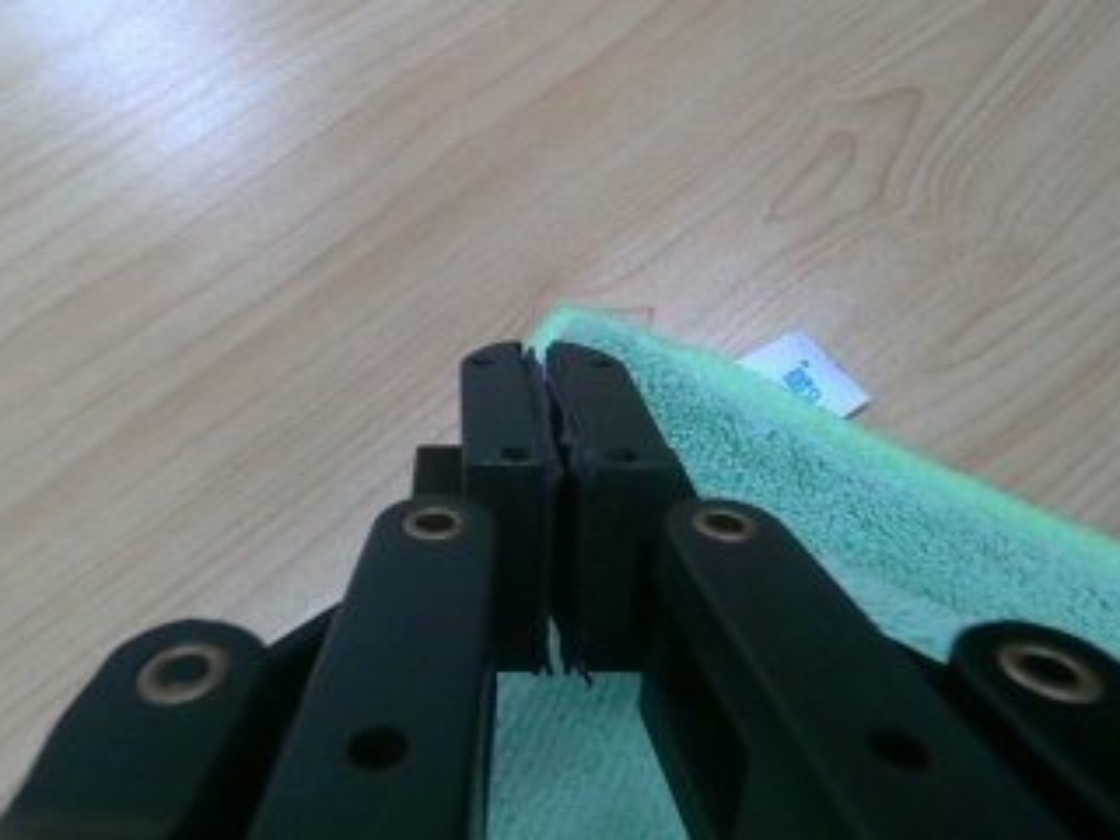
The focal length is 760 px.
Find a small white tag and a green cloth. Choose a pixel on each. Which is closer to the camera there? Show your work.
Small white tag: at (792, 362), depth ≈ 15.7 cm
Green cloth: at (943, 551), depth ≈ 12.5 cm
Comparison: 12.5 < 15.7
Answer: green cloth
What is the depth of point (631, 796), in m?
0.112
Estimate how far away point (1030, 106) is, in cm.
18.7
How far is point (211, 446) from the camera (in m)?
0.150
